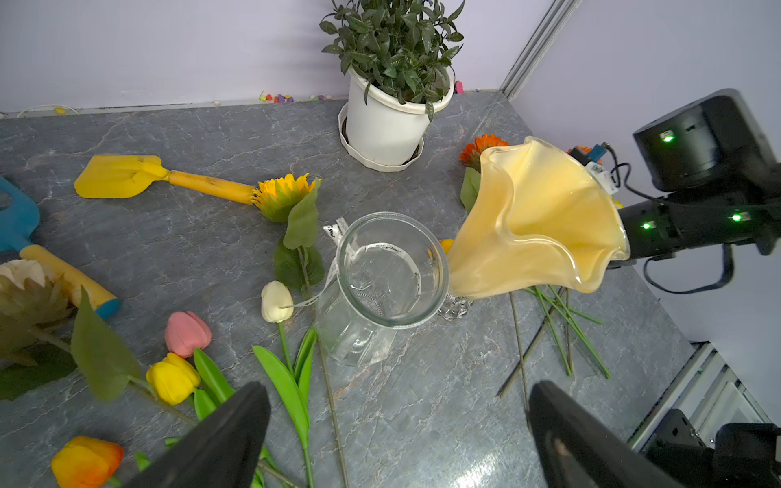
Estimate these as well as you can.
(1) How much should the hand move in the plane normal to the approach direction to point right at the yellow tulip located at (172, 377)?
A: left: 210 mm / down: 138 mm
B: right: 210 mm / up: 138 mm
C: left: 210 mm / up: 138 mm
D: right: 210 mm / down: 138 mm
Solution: A
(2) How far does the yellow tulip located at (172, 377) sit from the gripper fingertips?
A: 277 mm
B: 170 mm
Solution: A
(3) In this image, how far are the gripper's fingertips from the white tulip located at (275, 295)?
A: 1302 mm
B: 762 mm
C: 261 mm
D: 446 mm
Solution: C
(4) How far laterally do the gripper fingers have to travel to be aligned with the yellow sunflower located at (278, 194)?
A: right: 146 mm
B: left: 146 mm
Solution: B
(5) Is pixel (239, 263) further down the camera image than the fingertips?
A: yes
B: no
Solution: B
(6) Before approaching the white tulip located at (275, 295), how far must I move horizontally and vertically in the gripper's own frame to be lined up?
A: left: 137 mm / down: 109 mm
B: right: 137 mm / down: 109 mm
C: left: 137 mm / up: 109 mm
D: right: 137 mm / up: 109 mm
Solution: A
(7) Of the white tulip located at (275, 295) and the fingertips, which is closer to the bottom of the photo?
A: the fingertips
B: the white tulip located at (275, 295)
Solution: A
